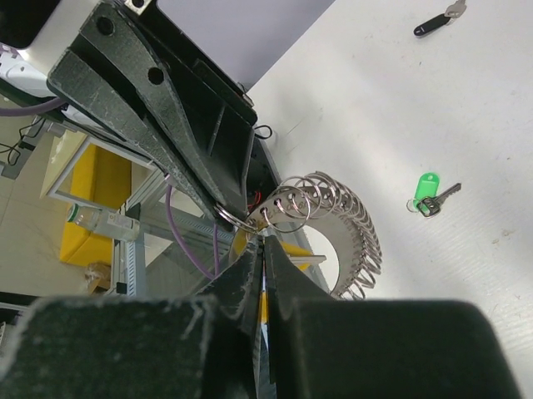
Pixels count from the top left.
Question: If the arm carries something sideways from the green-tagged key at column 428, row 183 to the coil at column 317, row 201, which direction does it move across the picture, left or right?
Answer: Left.

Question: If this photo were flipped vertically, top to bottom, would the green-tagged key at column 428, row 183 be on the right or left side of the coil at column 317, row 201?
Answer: Right.

